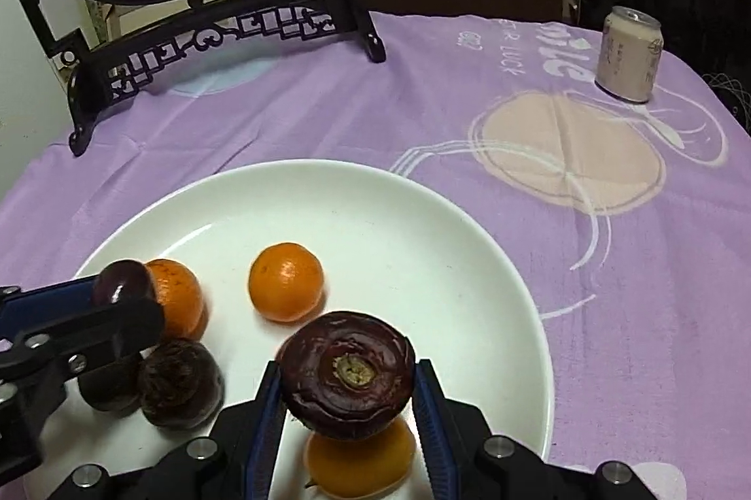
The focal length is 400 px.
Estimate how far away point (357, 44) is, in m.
0.439
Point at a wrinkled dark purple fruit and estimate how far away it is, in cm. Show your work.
Location: (348, 393)
Endpoints: (297, 331), (396, 417)
Span in the image = √((396 - 297)² + (417 - 331)²) = 131 px
True span ≈ 3.8 cm
Distance from the camera = focal length × true span / span in the image = 400 × 3.8 / 131 = 11.6 cm
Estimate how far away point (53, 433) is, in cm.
15.7
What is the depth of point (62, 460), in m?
0.149
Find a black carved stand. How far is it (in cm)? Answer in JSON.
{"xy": [227, 34], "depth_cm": 40.5}
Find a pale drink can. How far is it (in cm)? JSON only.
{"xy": [629, 57], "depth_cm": 27.3}
